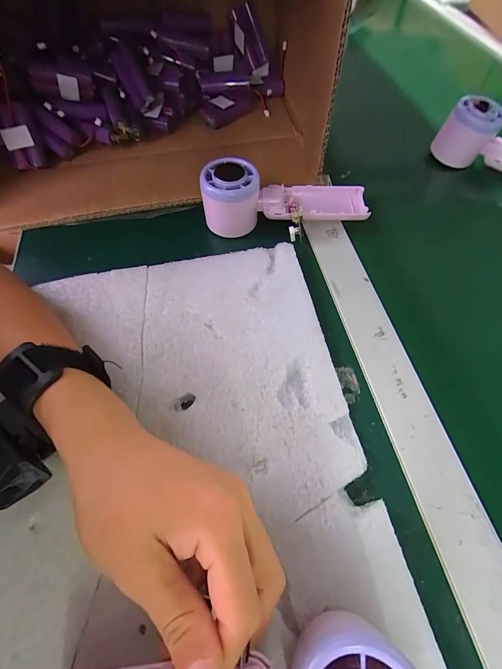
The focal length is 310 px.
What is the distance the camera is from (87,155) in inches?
15.33

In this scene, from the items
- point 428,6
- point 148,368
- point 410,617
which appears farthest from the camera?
point 428,6

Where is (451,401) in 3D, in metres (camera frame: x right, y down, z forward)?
(0.367, 0.123, 0.574)

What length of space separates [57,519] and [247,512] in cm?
13.0

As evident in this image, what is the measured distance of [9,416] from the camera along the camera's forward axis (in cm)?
18.8

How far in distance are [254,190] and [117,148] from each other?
8.36 inches

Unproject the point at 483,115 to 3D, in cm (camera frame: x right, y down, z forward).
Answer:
(26.6, -25.0, 35.7)

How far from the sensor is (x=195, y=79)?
444 mm

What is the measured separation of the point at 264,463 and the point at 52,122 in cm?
45.3

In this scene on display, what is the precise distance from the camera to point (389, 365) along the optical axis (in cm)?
25.5

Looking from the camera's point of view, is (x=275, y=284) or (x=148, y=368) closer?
(x=148, y=368)

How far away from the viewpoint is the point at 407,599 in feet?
0.563

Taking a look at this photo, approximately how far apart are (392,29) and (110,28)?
792 mm

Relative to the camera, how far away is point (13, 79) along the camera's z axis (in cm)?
36.2

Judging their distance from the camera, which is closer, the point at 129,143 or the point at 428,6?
the point at 129,143

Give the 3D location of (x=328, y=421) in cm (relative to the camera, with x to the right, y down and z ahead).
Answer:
(5.5, 6.2, 22.3)

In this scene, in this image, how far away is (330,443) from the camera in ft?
0.701

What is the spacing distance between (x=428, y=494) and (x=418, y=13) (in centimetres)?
109.2

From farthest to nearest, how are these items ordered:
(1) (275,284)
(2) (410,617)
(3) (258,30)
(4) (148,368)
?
(3) (258,30) → (1) (275,284) → (4) (148,368) → (2) (410,617)

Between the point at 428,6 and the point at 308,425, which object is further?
the point at 428,6

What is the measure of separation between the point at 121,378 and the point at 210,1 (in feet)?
1.761

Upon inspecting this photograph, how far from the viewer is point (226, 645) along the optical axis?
0.121 metres

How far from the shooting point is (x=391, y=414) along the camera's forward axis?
234 millimetres
